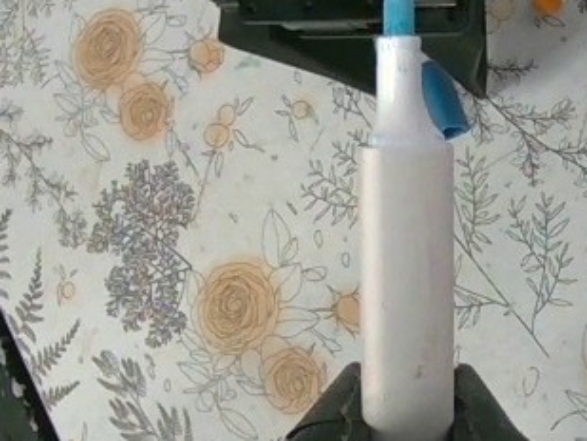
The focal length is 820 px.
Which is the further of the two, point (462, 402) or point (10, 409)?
point (10, 409)

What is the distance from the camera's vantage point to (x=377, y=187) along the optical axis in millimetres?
103

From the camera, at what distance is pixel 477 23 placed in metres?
0.242

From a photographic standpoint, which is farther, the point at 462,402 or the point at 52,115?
the point at 52,115

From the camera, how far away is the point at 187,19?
0.396 m

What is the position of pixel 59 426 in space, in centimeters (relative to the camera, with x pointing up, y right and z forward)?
(-9.4, -10.5, 38.7)

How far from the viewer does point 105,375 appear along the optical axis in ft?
1.247

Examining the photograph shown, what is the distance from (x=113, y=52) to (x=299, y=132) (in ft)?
0.367

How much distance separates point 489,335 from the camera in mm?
302

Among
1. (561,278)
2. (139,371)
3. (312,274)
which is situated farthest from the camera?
(139,371)

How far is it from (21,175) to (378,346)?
13.87 inches

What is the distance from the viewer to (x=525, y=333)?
29.5 centimetres

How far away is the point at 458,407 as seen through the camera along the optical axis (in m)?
0.114

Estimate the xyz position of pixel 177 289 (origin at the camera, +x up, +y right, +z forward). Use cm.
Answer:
(-3.1, -4.9, 37.1)

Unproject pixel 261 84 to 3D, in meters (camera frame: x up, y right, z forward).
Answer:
(0.059, -0.013, 0.370)

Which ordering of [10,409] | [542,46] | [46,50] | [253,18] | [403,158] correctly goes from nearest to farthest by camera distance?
[403,158] < [253,18] < [542,46] < [10,409] < [46,50]

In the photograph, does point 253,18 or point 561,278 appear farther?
point 561,278

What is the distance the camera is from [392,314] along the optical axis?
10.4 cm

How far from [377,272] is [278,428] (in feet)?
0.803

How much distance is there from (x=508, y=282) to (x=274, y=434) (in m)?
0.114

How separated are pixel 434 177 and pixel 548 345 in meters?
0.209

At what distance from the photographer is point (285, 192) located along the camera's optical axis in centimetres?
35.5

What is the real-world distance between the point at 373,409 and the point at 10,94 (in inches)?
14.74
